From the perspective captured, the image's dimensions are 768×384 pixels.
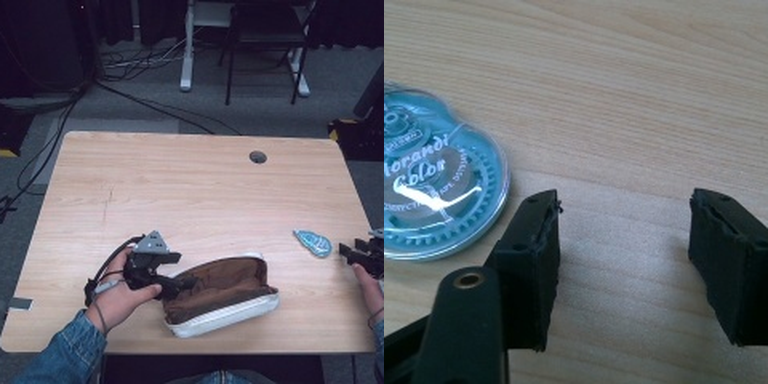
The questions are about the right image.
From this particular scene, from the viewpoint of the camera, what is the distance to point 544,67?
0.528ft

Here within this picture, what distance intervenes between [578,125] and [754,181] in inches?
2.79

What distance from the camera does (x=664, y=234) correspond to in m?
0.115

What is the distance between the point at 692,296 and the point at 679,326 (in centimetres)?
1.0

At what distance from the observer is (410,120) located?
0.129m

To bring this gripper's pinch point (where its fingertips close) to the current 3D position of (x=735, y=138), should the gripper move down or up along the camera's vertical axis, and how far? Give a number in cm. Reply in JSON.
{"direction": "up", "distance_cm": 2.8}

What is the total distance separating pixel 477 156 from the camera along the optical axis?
121 millimetres

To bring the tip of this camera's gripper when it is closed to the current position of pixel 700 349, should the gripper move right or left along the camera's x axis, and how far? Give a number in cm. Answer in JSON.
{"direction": "right", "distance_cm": 2.0}

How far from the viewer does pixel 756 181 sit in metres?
0.124

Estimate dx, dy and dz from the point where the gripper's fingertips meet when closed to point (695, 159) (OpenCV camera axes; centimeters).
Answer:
(3.0, -1.9, 1.9)

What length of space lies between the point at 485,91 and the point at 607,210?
0.079m

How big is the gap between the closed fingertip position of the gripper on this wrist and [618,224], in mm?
8

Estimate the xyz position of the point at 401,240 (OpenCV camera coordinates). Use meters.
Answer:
(-0.054, 0.015, 0.111)

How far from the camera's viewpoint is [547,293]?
77mm

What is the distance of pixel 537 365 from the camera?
97mm

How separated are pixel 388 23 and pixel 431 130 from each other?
98 millimetres

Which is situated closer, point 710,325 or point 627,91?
point 710,325

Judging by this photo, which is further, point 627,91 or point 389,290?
point 627,91

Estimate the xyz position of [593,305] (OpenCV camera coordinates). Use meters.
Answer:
(0.005, 0.034, 0.105)

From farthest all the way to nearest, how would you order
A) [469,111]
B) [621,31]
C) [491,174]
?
[621,31]
[469,111]
[491,174]

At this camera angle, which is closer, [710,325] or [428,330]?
[428,330]

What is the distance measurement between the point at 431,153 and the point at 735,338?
104 millimetres

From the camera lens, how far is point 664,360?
0.314 feet

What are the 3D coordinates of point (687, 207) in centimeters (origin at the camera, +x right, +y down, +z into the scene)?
(3.9, 0.5, 12.0)

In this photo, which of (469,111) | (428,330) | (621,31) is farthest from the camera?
(621,31)

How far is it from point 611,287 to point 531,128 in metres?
0.071

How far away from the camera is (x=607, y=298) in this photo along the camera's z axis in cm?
10.6
